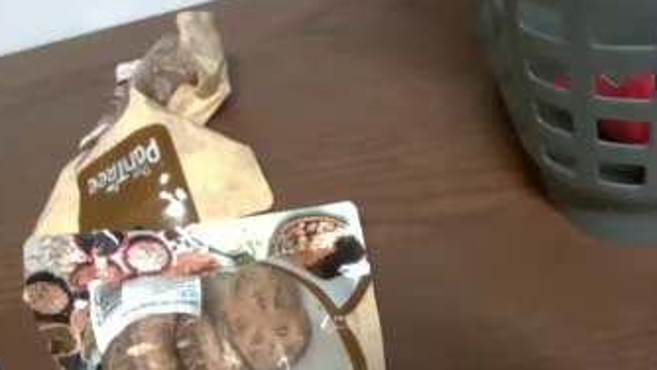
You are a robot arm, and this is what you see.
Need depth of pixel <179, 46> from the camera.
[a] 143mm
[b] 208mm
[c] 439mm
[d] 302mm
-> [c] 439mm
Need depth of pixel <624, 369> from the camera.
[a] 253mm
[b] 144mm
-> [a] 253mm
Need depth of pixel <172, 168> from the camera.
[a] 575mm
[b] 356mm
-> [b] 356mm
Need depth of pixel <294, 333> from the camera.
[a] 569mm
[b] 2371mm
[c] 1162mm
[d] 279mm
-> [d] 279mm
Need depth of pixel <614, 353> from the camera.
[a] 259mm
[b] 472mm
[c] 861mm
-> [a] 259mm
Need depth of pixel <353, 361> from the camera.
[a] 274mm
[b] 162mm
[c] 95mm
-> [a] 274mm
